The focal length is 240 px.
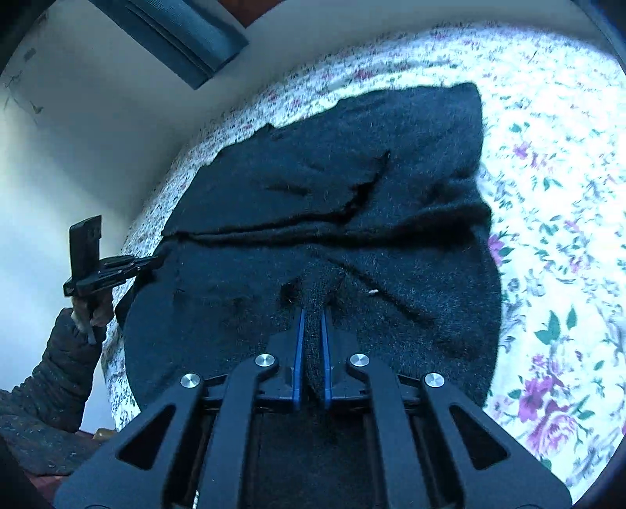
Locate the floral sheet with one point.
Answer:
[556, 243]

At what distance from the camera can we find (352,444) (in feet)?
0.29

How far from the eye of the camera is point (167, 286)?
10.92 inches

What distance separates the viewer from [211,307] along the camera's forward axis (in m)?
0.20

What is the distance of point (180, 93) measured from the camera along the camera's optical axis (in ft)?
2.51

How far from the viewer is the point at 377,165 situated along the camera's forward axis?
0.18 metres

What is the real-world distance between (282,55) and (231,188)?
0.60 metres

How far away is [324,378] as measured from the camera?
7.3cm

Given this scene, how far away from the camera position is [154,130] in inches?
38.10

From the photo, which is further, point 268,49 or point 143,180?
point 143,180

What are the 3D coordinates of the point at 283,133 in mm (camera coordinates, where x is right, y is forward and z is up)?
(-42, 335, 184)

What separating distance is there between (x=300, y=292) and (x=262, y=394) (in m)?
0.09

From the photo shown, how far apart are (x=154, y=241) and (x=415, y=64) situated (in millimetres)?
604

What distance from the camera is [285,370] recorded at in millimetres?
77

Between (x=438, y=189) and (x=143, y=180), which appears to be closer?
(x=438, y=189)

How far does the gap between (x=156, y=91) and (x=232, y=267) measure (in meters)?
1.14

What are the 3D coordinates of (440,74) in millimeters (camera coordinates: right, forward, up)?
(175, 223, 244)

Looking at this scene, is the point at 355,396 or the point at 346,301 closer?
the point at 355,396
